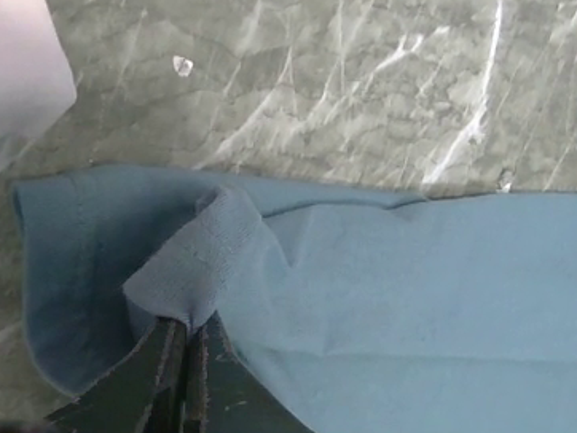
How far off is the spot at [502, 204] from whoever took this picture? 309 millimeters
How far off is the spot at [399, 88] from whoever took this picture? 259 millimeters
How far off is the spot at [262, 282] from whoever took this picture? 233 millimeters
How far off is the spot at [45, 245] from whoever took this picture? 183 millimeters
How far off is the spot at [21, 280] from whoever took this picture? 183 millimeters
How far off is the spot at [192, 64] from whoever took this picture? 205 millimeters
